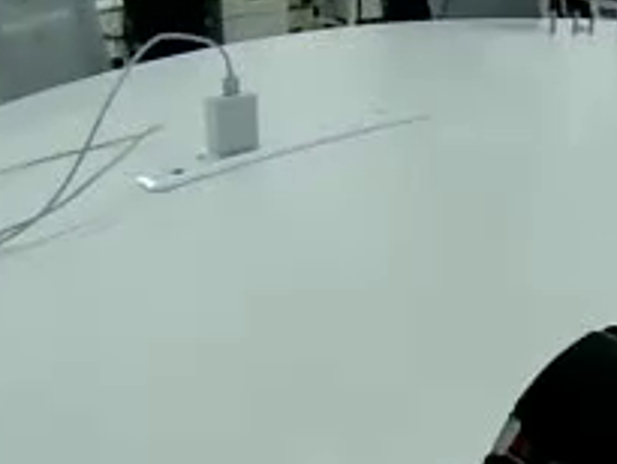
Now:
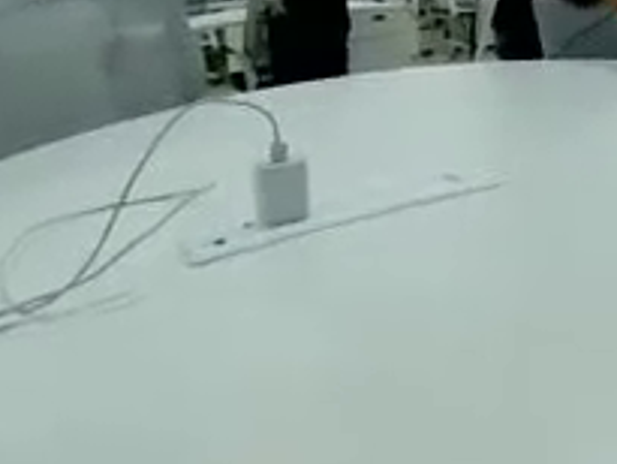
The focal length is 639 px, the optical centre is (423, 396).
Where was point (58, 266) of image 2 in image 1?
[13, 210]
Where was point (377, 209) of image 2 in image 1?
[320, 140]
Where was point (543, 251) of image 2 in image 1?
[483, 164]
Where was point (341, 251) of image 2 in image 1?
[298, 173]
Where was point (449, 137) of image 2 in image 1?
[366, 83]
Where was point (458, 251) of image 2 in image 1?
[407, 167]
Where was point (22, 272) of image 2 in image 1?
out of view
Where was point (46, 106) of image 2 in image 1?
out of view
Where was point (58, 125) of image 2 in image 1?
out of view
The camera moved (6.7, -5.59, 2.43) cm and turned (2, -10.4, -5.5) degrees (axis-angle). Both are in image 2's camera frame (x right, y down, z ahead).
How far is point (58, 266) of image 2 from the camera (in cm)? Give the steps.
Match in image 1: (13, 210)
Lens distortion: too large to triangulate
Depth by eye ≈ 46.7 cm
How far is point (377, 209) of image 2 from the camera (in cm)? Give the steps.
Match in image 1: (320, 140)
Lens distortion: too large to triangulate
Depth by eye ≈ 52.9 cm
